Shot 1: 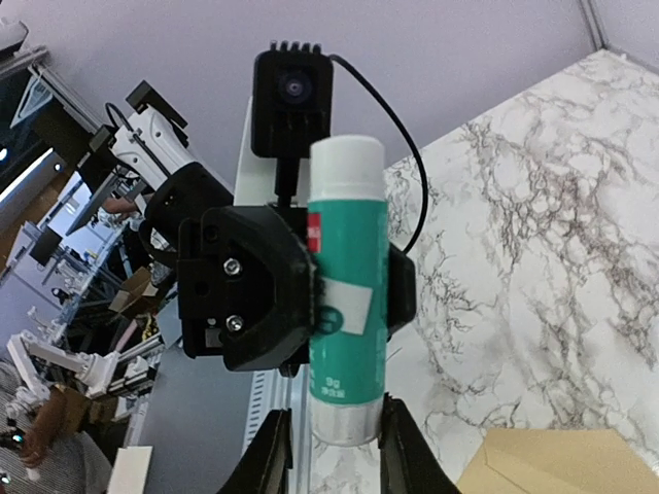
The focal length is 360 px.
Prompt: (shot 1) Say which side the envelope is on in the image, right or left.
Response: right

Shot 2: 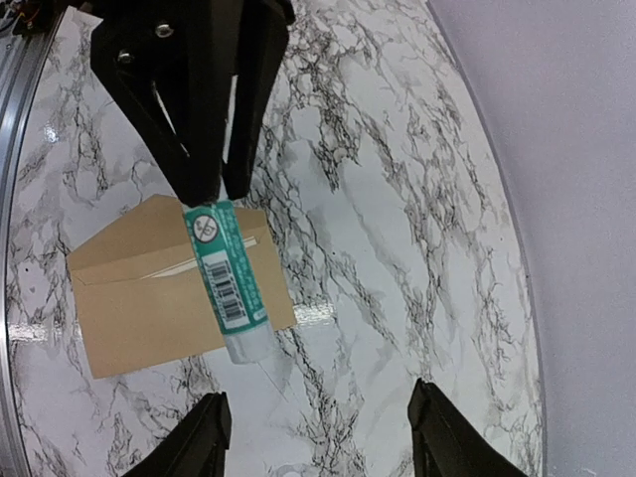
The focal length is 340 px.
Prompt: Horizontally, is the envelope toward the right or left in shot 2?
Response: left

